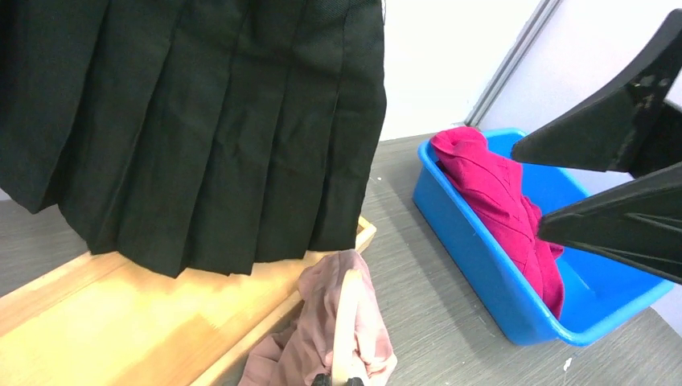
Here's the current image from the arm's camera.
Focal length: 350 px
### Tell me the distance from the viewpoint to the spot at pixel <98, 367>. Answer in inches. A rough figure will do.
I'd say 15 inches.

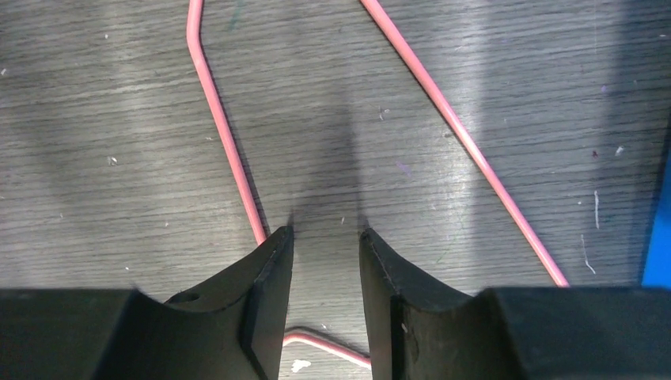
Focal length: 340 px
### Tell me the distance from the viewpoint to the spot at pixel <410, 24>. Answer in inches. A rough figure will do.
I'd say 5 inches.

